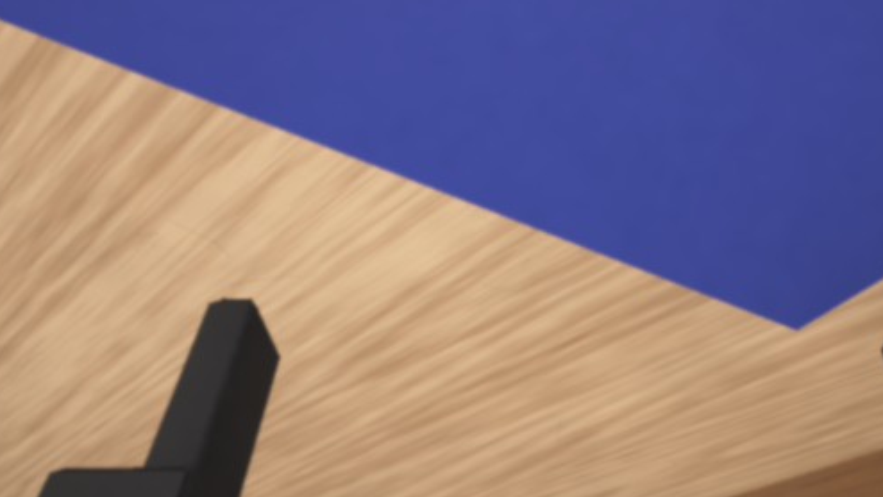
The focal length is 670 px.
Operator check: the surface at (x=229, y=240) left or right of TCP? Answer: left
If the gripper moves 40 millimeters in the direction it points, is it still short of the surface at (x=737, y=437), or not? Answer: yes
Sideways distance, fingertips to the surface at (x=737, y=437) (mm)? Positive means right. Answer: +100
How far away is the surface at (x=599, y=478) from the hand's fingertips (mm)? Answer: 298
